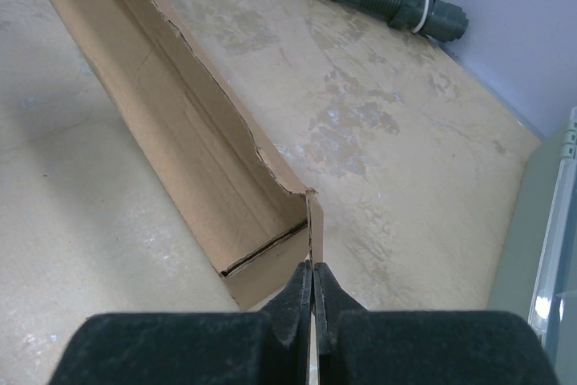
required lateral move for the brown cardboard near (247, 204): left
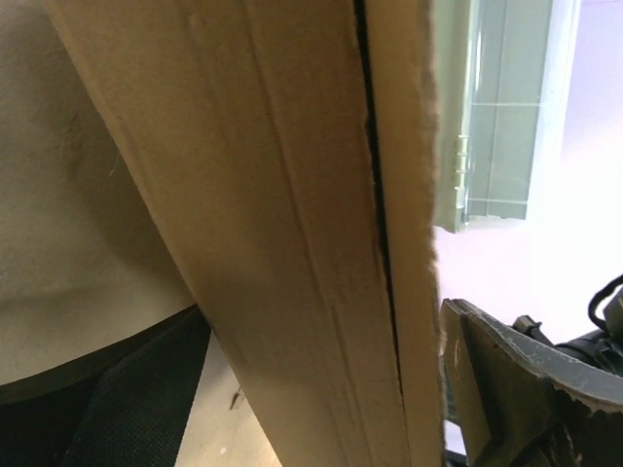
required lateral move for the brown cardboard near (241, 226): left
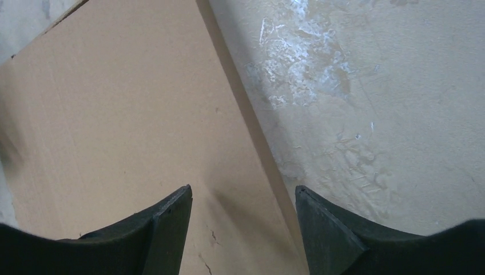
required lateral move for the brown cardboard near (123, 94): left
